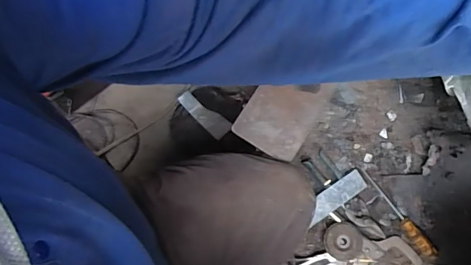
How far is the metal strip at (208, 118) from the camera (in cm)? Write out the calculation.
Opposite edges: (183, 93), (226, 133)
True size across the view: about 14.1 cm
Size in pixels = sqrt((226 - 183)^2 + (133 - 93)^2) = 59 px
Focal length: about 420 px
Distance from the camera = focal length * true size / size in pixels = 420 * 14.1 / 59 = 100.4 cm
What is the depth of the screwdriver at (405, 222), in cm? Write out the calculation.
Opposite edges: (355, 167), (434, 259)
True size across the view: about 27.0 cm
Size in pixels = sqrt((434 - 355)^2 + (259 - 167)^2) = 121 px
Distance from the camera = focal length * true size / size in pixels = 420 * 27.0 / 121 = 93.7 cm
